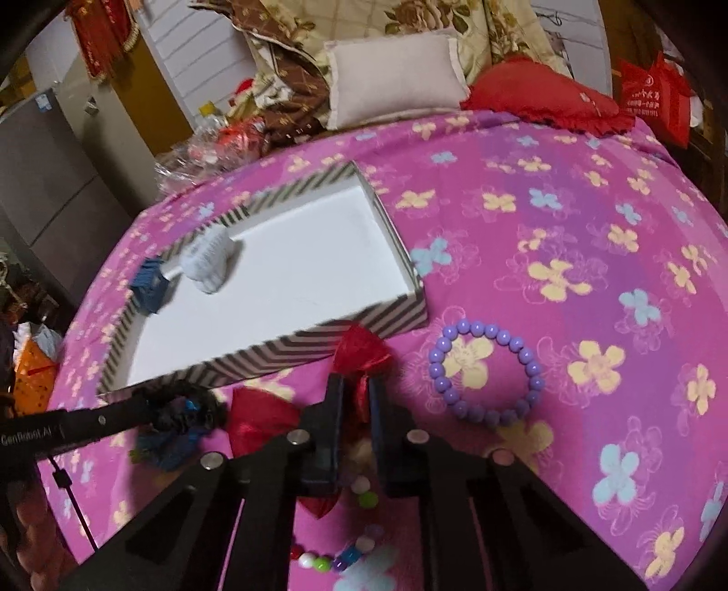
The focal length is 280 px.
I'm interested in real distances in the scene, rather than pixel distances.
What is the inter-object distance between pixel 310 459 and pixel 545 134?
52.6 cm

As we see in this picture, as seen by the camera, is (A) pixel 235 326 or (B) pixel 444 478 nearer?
(B) pixel 444 478

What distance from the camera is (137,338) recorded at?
27.5 cm

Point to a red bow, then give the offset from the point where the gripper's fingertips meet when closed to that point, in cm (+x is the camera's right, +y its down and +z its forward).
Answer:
(362, 350), offset (0.5, -1.6, 1.4)

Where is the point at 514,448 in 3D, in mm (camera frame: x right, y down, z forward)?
(84, 71, 113)

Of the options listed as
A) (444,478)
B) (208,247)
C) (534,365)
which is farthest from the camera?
(208,247)

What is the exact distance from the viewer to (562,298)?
151 millimetres

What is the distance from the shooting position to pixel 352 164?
0.29 metres

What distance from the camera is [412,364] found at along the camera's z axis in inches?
6.41

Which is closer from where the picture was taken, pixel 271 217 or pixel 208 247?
pixel 208 247

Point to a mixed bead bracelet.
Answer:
(337, 550)

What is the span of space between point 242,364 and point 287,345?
0.04 metres

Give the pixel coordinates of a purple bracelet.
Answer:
(485, 371)

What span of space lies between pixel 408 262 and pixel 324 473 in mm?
134

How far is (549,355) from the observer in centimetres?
13.4

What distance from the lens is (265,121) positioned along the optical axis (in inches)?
27.66

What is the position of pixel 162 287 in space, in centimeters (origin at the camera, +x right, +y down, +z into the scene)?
(-25.3, -3.1, 31.0)

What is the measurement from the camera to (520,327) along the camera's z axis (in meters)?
0.15

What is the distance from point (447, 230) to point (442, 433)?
0.552ft

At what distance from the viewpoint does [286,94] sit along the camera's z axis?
0.65 meters
